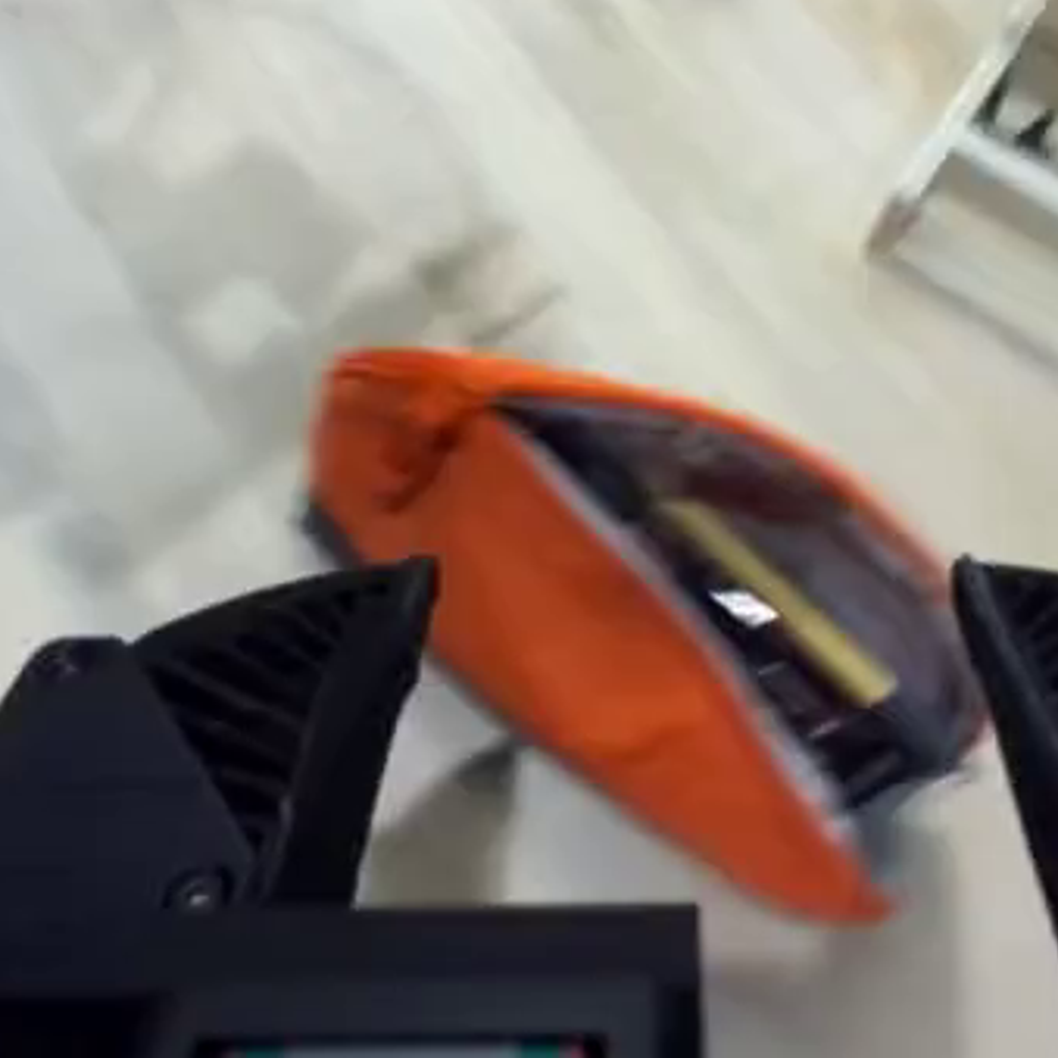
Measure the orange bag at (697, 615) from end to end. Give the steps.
Physical size ≈ 21.9 cm
Endpoints: (336, 371), (936, 776)
Size in pixels = √((936 - 336)² + (776 - 371)²) = 724 px
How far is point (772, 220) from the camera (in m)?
0.465
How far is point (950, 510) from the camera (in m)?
0.430
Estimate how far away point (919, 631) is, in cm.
33.8
